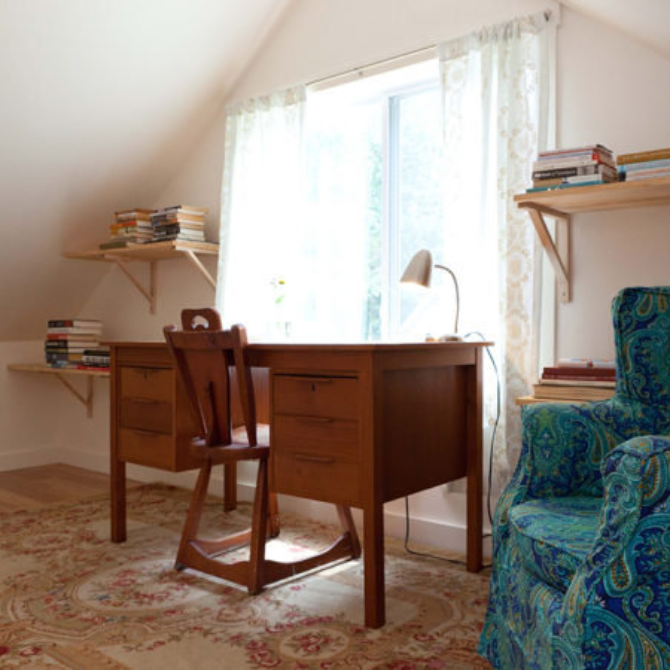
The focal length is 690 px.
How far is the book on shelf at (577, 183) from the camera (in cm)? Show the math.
Opposite edges: (528, 188), (616, 177)
Real span: about 25.6 cm
Span in pixels = sqrt((616 - 528)^2 + (188 - 177)^2) = 89 px
Distance = focal length * real span / span in pixels = 690 * 25.6 / 89 = 198.5 cm
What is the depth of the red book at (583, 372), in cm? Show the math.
Opposite edges: (542, 371), (616, 374)
Real span: about 22.0 cm
Span in pixels = sqrt((616 - 542)^2 + (374 - 371)^2) = 74 px
Distance = focal length * real span / span in pixels = 690 * 22.0 / 74 = 205.1 cm
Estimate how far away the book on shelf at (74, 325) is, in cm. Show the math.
Opposite edges: (47, 324), (102, 323)
Real span: about 31.7 cm
Span in pixels = sqrt((102 - 47)^2 + (324 - 323)^2) = 55 px
Distance = focal length * real span / span in pixels = 690 * 31.7 / 55 = 397.7 cm
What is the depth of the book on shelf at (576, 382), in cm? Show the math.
Opposite edges: (538, 382), (616, 384)
Real span: about 22.9 cm
Span in pixels = sqrt((616 - 538)^2 + (384 - 382)^2) = 78 px
Distance = focal length * real span / span in pixels = 690 * 22.9 / 78 = 202.6 cm
